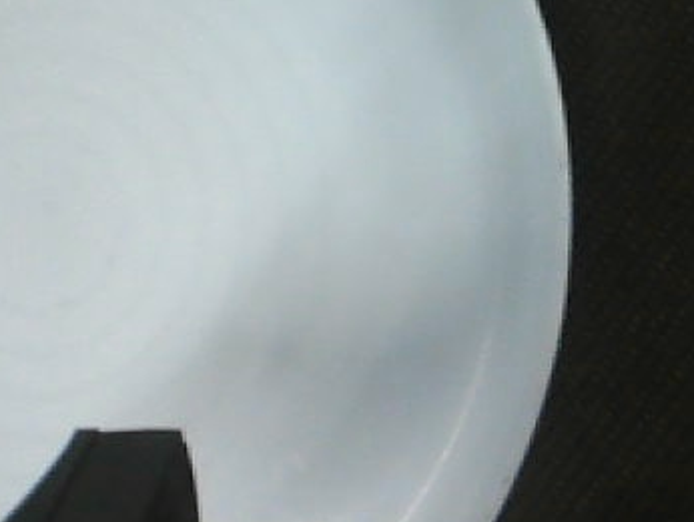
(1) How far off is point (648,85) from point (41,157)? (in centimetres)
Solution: 10.2
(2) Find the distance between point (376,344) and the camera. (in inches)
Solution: 6.3
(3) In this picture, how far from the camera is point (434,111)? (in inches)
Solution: 6.0
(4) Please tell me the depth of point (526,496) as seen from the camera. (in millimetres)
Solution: 157
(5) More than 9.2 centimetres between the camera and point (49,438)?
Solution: yes
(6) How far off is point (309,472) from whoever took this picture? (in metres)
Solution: 0.160
